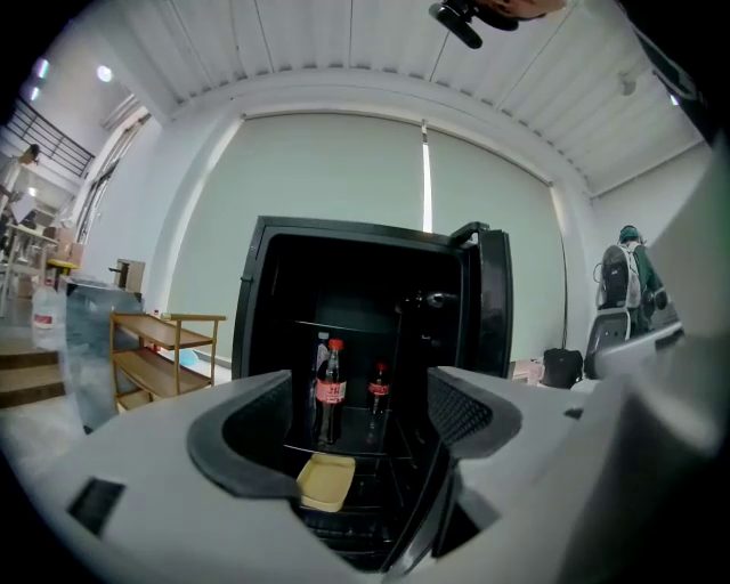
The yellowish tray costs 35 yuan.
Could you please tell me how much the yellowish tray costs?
The yellowish tray costs 35 yuan.

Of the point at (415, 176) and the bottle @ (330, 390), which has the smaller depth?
Of the point at (415, 176) and the bottle @ (330, 390), the shallower in depth is the bottle @ (330, 390).

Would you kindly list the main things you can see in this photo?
There is an open black fridge, bottles of drink, a yellowish tray, a brown shelved cart and a person in the background.

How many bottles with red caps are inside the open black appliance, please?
Two bottles

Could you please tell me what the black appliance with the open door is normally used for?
Keeping food and drinks cold

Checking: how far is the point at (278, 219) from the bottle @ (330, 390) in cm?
As the crow flies, the point at (278, 219) to the bottle @ (330, 390) is 33.1cm.

